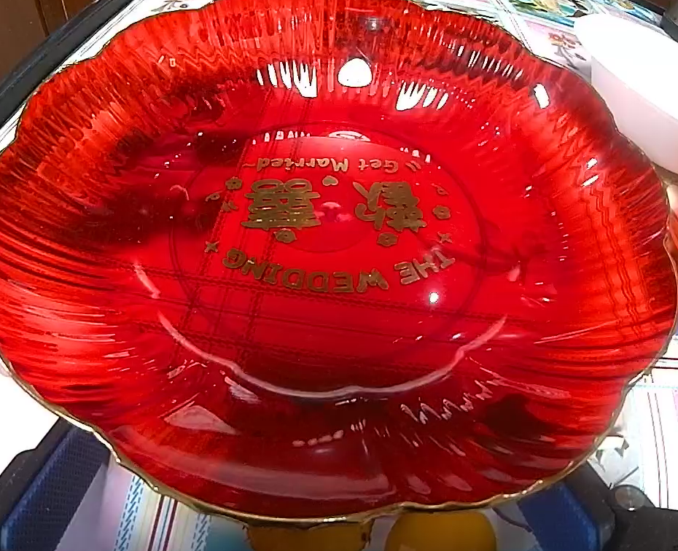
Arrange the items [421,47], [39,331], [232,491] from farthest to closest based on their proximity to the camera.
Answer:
1. [421,47]
2. [39,331]
3. [232,491]

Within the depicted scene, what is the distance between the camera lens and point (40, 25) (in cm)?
97.2

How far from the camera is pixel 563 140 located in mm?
149

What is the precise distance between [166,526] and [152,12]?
32.3cm

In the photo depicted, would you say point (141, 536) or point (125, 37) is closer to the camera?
point (141, 536)

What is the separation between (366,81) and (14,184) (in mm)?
144

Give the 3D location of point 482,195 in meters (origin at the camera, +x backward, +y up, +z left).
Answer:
(-0.166, 0.031, -0.056)

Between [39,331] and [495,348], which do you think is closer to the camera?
[39,331]

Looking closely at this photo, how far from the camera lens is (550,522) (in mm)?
75

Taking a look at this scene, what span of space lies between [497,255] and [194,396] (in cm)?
10.9

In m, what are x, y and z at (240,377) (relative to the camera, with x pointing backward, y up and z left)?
(-0.117, -0.028, 0.026)

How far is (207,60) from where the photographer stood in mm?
169

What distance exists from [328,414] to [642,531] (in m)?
0.08

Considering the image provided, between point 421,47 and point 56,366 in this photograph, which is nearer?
point 56,366

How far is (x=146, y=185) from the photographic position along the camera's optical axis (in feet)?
0.51

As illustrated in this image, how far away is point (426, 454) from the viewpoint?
8.9 centimetres

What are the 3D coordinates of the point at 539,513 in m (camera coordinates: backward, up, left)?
(-0.080, -0.051, -0.044)

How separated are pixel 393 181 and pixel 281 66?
72 millimetres

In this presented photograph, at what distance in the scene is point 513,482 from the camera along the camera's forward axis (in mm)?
68

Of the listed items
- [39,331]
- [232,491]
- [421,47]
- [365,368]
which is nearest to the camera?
[232,491]

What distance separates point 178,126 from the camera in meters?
0.17

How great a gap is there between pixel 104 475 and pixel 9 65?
5.271ft

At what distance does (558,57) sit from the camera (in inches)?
10.34
